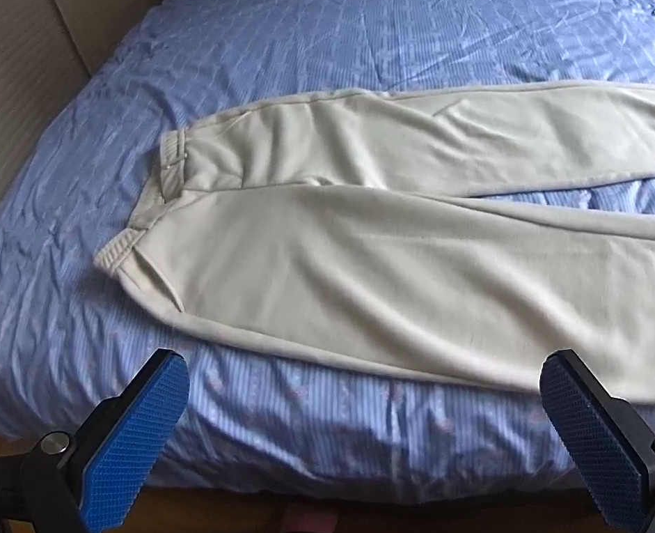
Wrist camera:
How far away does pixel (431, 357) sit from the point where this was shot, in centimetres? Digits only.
43.1
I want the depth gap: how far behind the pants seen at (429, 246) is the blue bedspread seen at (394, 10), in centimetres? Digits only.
36.8
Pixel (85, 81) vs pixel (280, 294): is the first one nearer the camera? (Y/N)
N
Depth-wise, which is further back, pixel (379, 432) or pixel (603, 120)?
pixel (603, 120)
